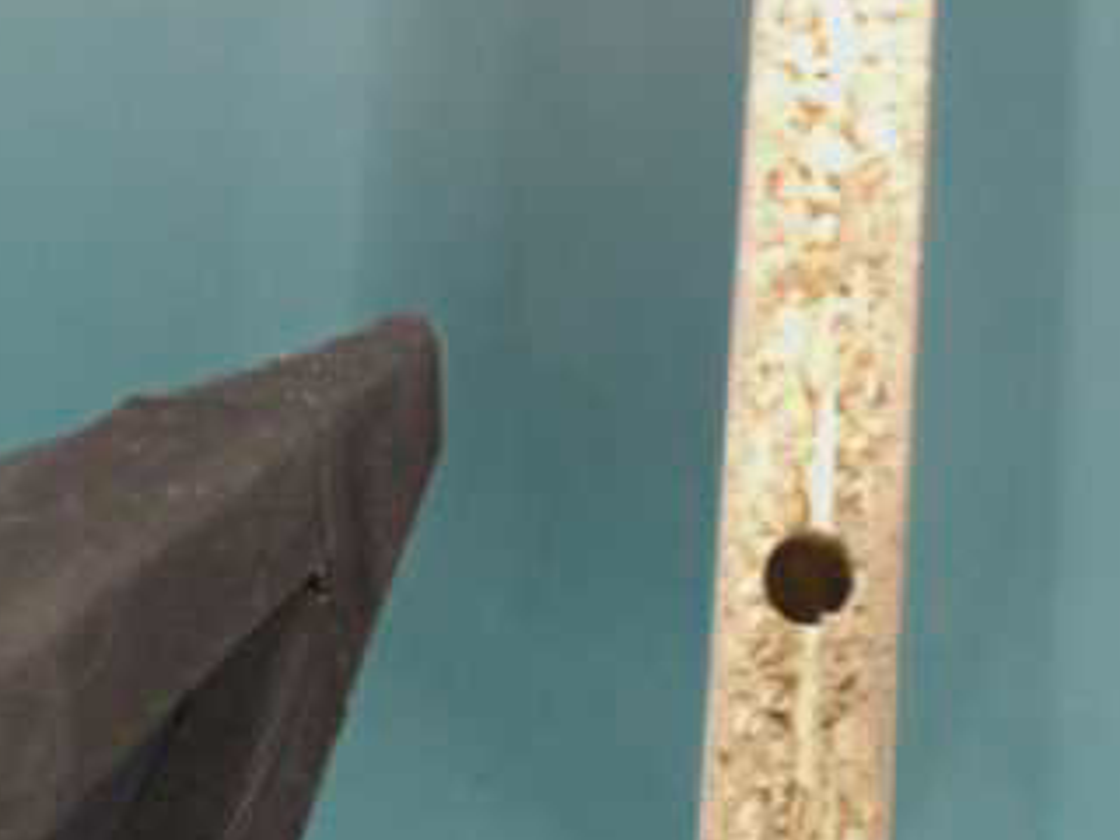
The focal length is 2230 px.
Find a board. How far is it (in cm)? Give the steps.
Position in the image: (831, 225)
Opposite edges: (741, 225), (923, 236)
Apparent size = sqrt((923 - 741)**2 + (236 - 225)**2) = 182 px
Real size ~ 1.5 cm
Distance = focal length * real size / apparent size = 2230 * 1.5 / 182 = 18.4 cm
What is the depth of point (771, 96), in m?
0.186
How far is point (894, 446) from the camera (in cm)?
18.1
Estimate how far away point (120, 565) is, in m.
0.110
